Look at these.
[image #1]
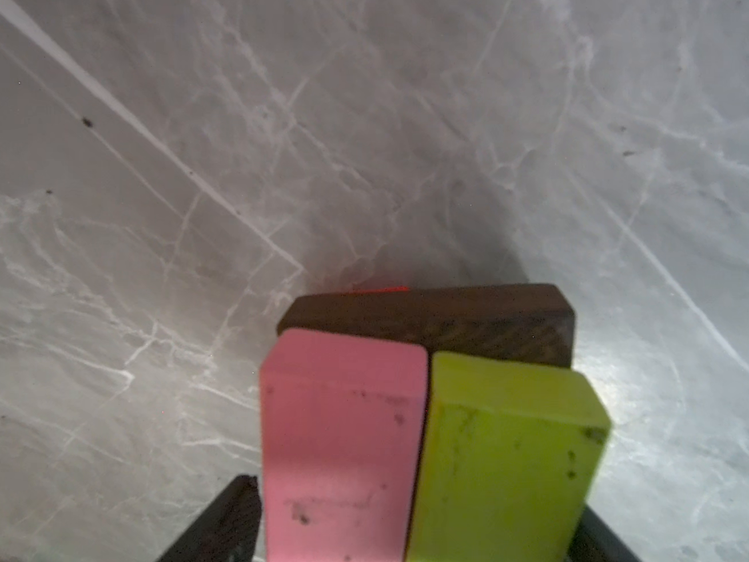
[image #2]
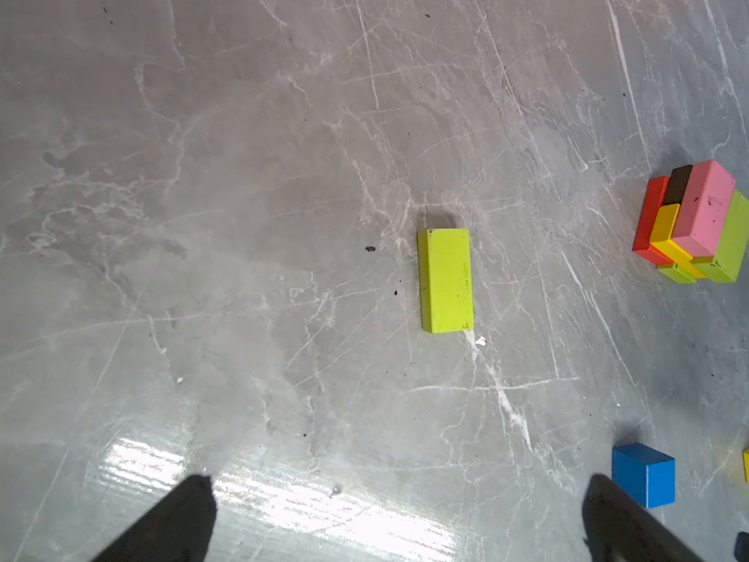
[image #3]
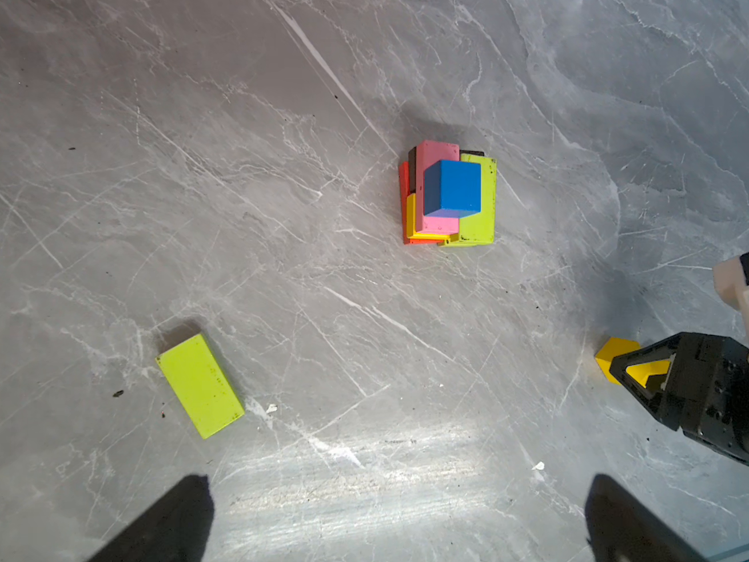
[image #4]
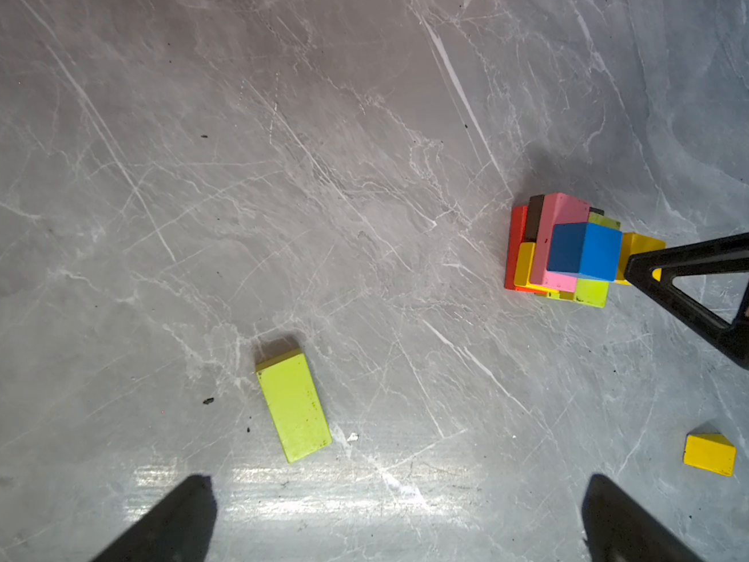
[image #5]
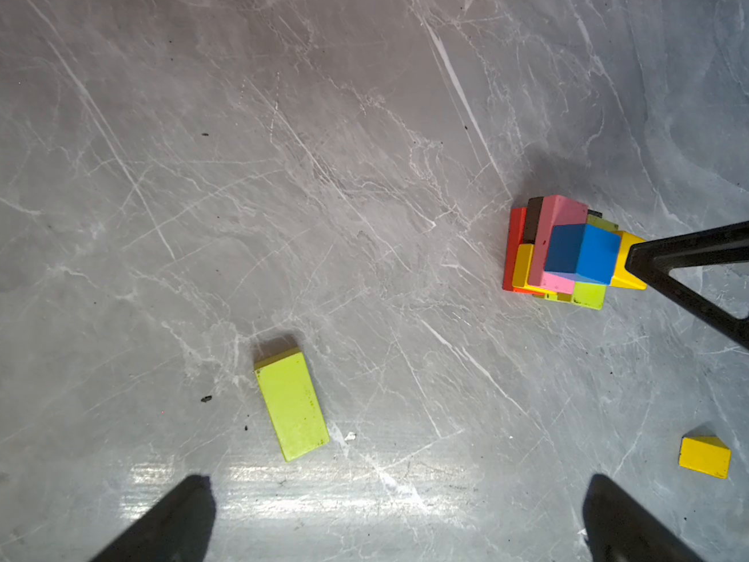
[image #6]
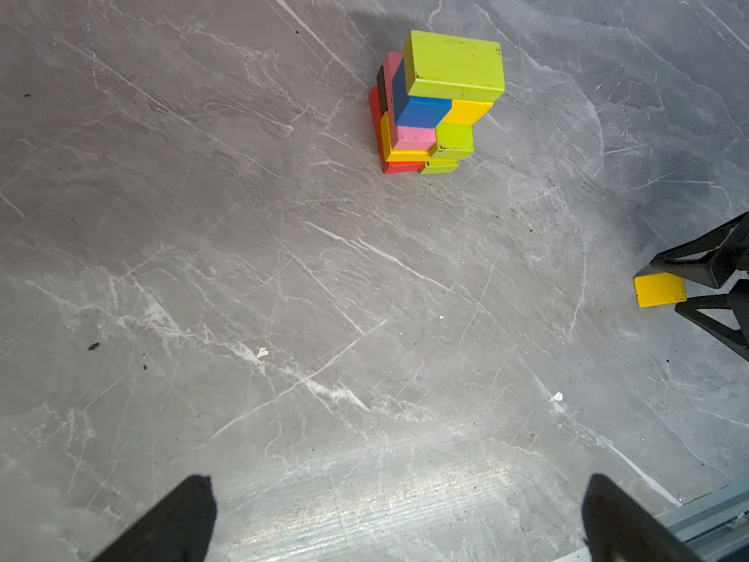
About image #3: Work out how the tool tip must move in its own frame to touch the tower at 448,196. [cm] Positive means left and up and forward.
(-3.5, +2.1, +17.9)
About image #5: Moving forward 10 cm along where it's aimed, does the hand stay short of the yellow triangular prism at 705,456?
yes
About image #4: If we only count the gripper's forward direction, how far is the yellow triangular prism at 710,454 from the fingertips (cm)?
20.1
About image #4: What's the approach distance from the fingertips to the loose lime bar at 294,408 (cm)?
12.1
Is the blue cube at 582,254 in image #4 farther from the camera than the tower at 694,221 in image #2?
no
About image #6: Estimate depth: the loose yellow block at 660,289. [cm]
36.7
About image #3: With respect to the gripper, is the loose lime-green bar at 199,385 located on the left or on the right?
left
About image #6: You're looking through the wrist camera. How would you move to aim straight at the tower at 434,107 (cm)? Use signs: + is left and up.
(-2.6, +6.9)
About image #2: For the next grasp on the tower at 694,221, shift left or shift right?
right
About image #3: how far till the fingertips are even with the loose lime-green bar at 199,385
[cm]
13.9
